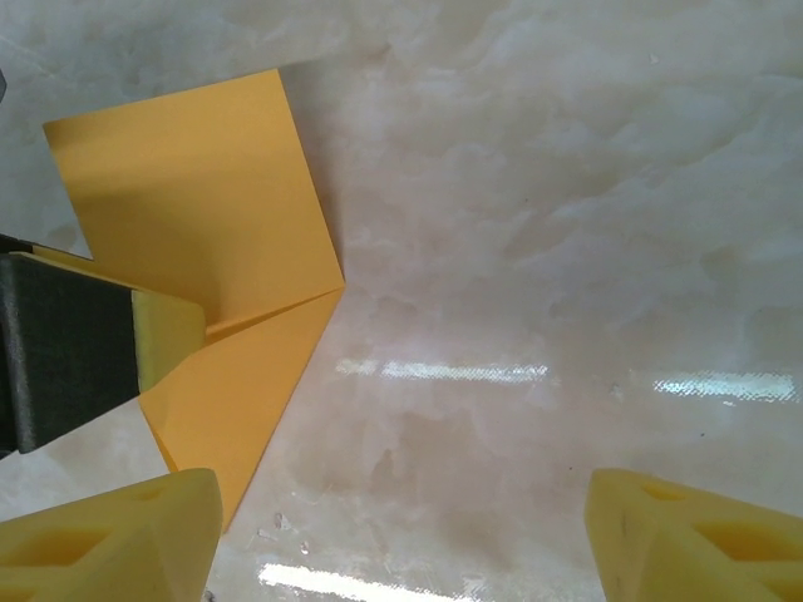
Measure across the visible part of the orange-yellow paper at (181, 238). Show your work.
Actual size: about 16.2 cm
Opposite edges: (139, 103), (254, 469)
Apparent size = sqrt((254 - 139)^2 + (469 - 103)^2) = 384 px
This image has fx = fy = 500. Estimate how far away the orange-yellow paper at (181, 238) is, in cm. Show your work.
Depth = focal length * actual size / apparent size = 500 * 16.2 / 384 = 21.1 cm
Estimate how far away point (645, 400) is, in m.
0.175
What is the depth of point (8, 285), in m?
0.121
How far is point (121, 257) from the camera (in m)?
0.199
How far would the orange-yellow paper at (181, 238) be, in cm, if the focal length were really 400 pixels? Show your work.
Depth = focal length * actual size / apparent size = 400 * 16.2 / 384 = 16.9 cm
